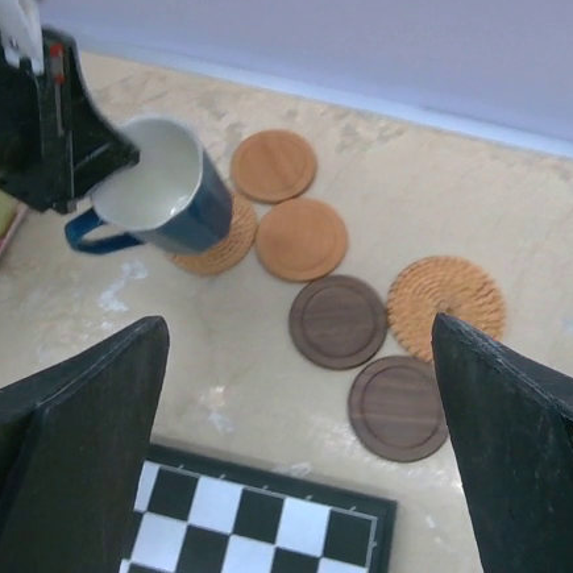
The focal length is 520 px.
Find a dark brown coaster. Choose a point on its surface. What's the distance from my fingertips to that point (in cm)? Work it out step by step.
Where the fingertips would meet: at (298, 327), depth ≈ 14.9 cm
Dark brown coaster: at (337, 315), depth ≈ 47.9 cm
Ahead = object depth - fingertip depth = 47.9 - 14.9 = 33.0 cm
Right of the fingertips ≈ 3.4 cm
Down from the fingertips ≈ 2.9 cm
Distance = √(ahead² + right² + down²) = √(33.0² + 3.4² + 2.9²) = 33.3 cm
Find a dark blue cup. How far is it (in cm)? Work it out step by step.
Position in the image: (191, 223)
Edge pixels: (148, 116), (148, 243)
Span in the image = 243 - 116 = 127 px
Real span ≈ 8.9 cm
Depth = focal length × real span / span in the image = 520 × 8.9 / 127 = 36.4 cm
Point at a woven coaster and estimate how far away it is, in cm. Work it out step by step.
Position in the image: (218, 260)
Edge pixels: (191, 271), (255, 209)
Span in the image = √((255 - 191)² + (271 - 209)²) = 89 px
Real span ≈ 8.8 cm
Depth = focal length × real span / span in the image = 520 × 8.8 / 89 = 51.4 cm
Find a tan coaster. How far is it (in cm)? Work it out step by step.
Position in the image: (452, 286)
Edge pixels: (391, 321), (497, 286)
Span in the image = √((497 - 391)² + (321 - 286)²) = 112 px
Real span ≈ 10.6 cm
Depth = focal length × real span / span in the image = 520 × 10.6 / 112 = 49.2 cm
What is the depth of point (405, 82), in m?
0.570
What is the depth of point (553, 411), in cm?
7.8
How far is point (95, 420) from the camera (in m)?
0.098
